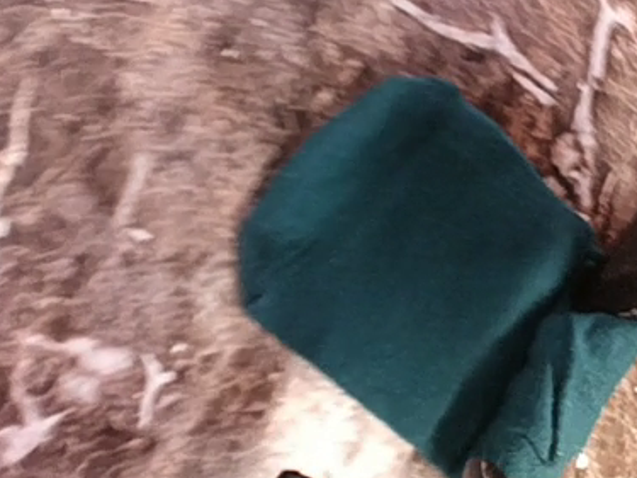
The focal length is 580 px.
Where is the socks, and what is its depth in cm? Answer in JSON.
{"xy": [417, 257], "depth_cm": 15.2}
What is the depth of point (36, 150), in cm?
12.3
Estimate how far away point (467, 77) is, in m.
0.17
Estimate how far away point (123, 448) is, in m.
0.12
